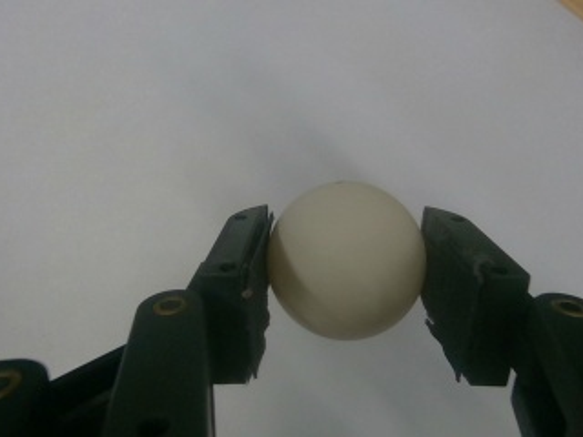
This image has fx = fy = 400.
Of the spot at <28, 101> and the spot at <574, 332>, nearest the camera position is the spot at <574, 332>.
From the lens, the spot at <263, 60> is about 0.260 metres away.
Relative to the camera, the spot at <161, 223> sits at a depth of 0.226 metres.
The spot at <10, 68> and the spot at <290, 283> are 0.260 metres apart.
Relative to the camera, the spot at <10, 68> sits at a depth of 0.250 metres.
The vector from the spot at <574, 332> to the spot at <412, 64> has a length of 0.242 metres.
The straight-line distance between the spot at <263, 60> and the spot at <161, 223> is 0.124 metres.
